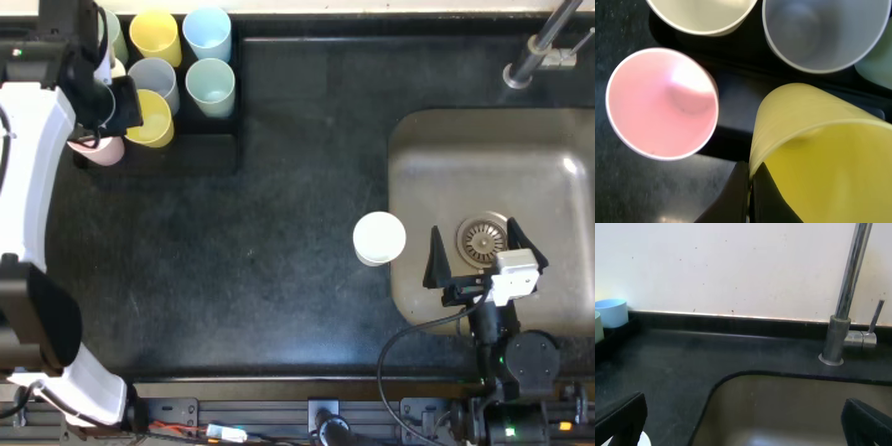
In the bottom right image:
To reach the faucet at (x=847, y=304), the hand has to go right.
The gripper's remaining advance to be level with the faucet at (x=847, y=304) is 28cm.
